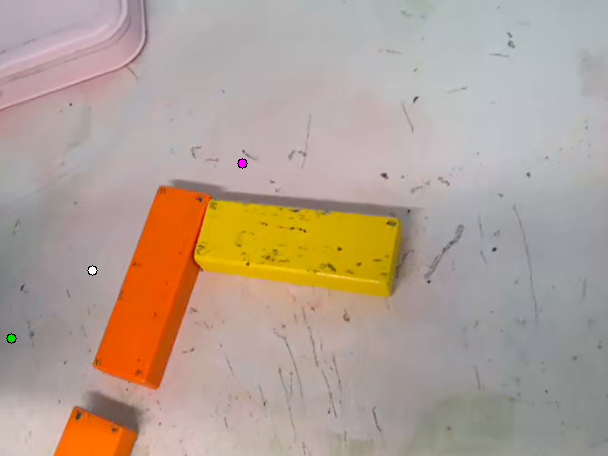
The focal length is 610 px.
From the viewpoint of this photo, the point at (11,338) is 30.4 cm away.
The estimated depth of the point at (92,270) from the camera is 31.0 cm.
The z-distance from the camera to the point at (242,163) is 31.6 cm.
